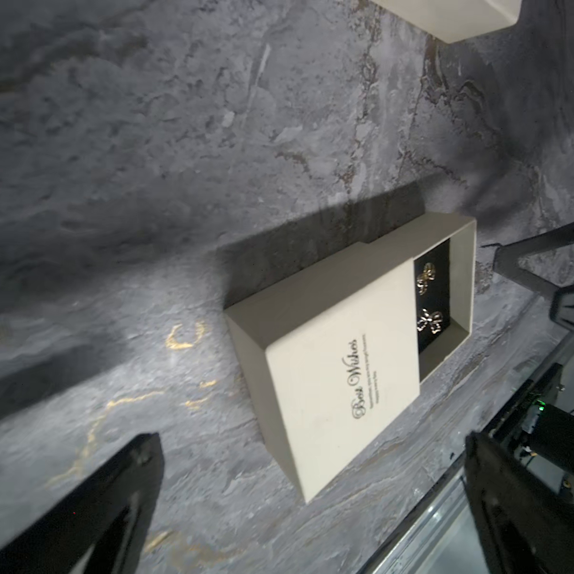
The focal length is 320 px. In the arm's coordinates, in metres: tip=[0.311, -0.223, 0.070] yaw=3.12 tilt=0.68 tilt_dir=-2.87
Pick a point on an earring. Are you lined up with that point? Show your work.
Earring: pixel (430, 321)
Spot straight below the gripper: (264, 399)
Gap right in the image ≈ 0.115 m
Gap up in the image ≈ -0.006 m, ignoring height (the point only appears above the landing spot because of the viewpoint)
Image right, in the arm's axes = (cos(yaw), sin(yaw)) = (cos(3.12), sin(3.12)) = (-1.000, 0.022)
Image up, in the arm's axes = (-sin(yaw), cos(yaw)) = (-0.022, -1.000)
Move = gap right · image right + gap up · image up = 0.115 · (-1.000, 0.022) + (-0.006) · (-0.022, -1.000) = (-0.115, 0.009) m
Goal = tip + move = (0.311, -0.223) + (-0.115, 0.009) = (0.196, -0.214) m
Length of the move = √((-0.115)² + 0.009²) = 0.115 m
Lined up (within 0.02 m)? 0.115 ≥ 0.02, so no
